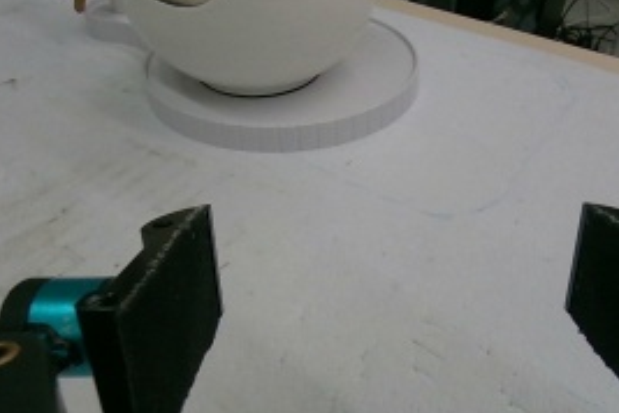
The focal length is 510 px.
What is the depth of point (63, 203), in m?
0.230
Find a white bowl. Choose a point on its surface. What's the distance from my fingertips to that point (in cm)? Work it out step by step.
Where the fingertips would meet: at (393, 293), depth: about 11.2 cm
White bowl: at (253, 40), depth: about 23.1 cm
Forward = object depth - fingertip depth = 23.1 - 11.2 = 11.9 cm
Right of the fingertips: about -5.5 cm
Down from the fingertips: about -10.9 cm
Distance = sqrt(forward^2 + right^2 + down^2) = sqrt(11.9^2 + (-5.5)^2 + (-10.9)^2) = 17.0 cm
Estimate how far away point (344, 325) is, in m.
0.186
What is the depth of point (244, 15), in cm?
21.9
